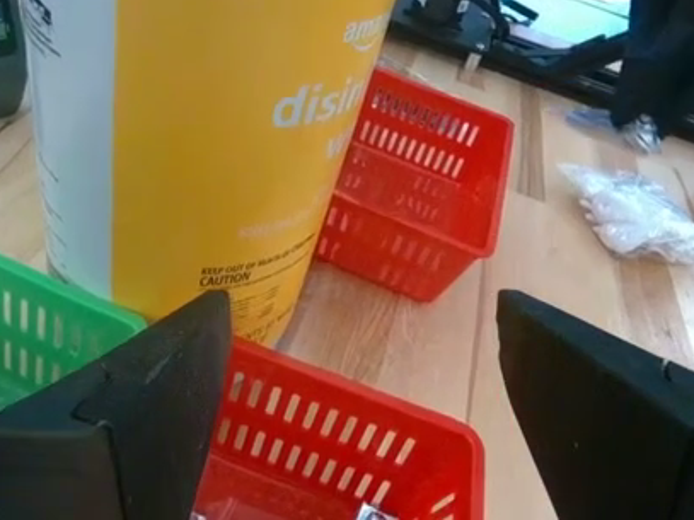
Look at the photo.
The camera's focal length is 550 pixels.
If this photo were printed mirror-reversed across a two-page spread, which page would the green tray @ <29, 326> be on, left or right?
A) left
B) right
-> B)
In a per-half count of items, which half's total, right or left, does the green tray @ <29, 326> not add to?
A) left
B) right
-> B)
